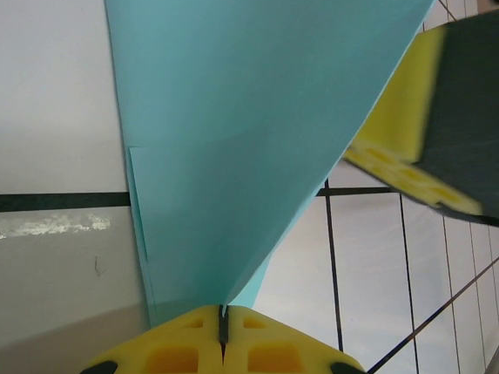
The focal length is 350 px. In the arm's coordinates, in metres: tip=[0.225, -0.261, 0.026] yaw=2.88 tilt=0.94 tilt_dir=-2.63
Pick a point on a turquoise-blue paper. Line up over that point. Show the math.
Turquoise-blue paper: pixel (248, 86)
Going straight down, the gripper lands at: (188, 315)
Error right in the picture ≈ 0.017 m
Error up in the picture ≈ 0.075 m
Picture right, in the arm's axes = (cos(yaw), sin(yaw)) = (cos(2.88), sin(2.88)) = (-0.966, 0.259)
Picture up, in the arm's axes = (-sin(yaw), cos(yaw)) = (-0.259, -0.966)
Move = error right * picture right + error up * picture up = 0.017 * (-0.966, 0.259) + 0.075 * (-0.259, -0.966) = (-0.036, -0.068) m
New position = tip + move = (0.225, -0.261) + (-0.036, -0.068) = (0.189, -0.329) m
Length of the move = sqrt((-0.036)^2 + (-0.068)^2) = 0.077 m
Lined up before the move (within 0.02 m)? 0.077 >= 0.02, so no
